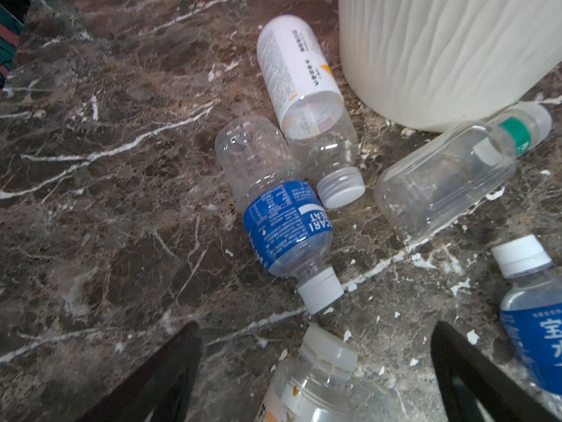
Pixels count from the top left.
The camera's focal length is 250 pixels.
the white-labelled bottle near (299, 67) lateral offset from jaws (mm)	left 9
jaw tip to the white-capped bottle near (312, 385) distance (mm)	85
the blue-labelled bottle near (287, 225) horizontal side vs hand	left
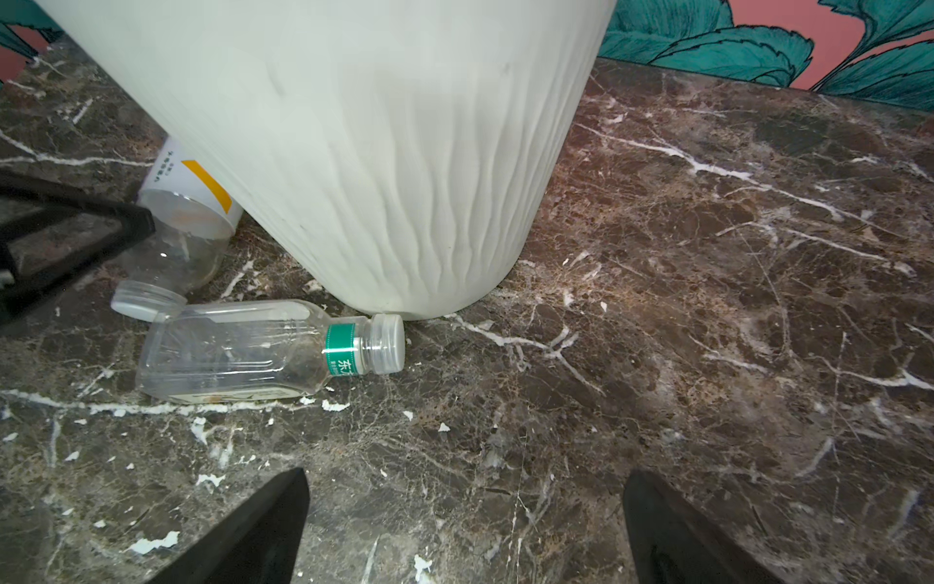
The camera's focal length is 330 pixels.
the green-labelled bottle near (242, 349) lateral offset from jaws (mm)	left 140
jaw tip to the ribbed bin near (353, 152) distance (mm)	105
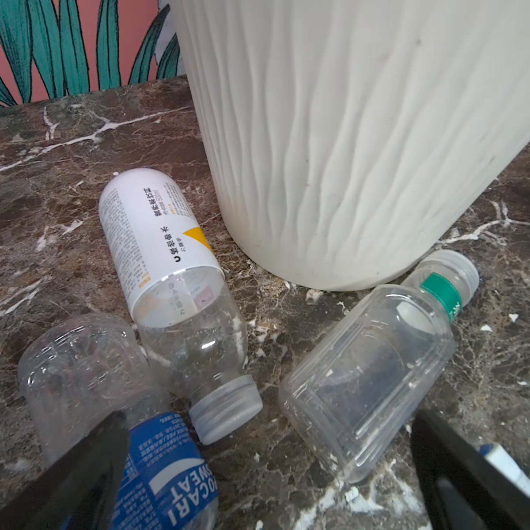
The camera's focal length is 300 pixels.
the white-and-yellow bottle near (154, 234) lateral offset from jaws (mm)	left 72
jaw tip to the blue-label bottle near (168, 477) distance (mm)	74
